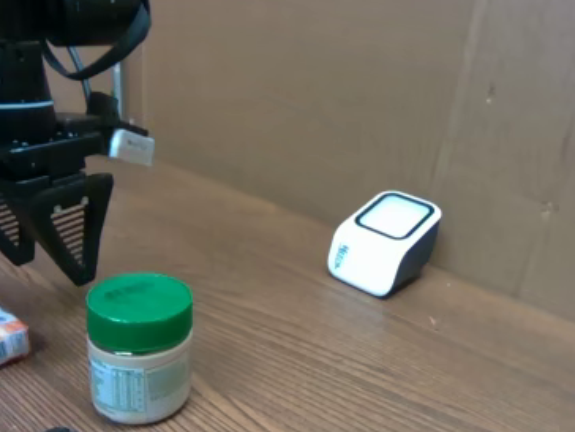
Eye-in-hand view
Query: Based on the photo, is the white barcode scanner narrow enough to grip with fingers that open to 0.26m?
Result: Yep
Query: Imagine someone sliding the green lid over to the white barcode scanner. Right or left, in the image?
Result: right
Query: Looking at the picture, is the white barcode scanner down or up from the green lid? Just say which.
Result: up
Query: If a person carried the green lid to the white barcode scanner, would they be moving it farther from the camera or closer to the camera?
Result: farther
